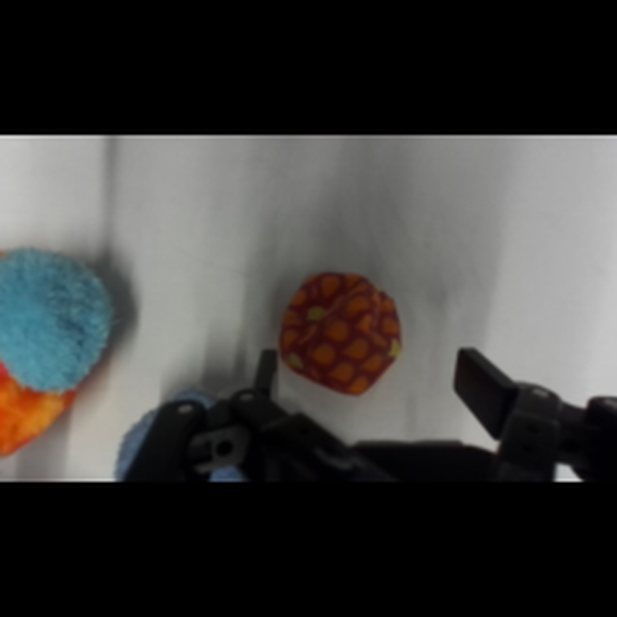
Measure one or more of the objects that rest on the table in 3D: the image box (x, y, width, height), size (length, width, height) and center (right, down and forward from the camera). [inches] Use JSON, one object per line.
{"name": "orange fabric object", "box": [281, 273, 121, 124], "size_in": [2.3, 2.3, 2.3], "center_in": [0.7, 0.4, 7.4]}

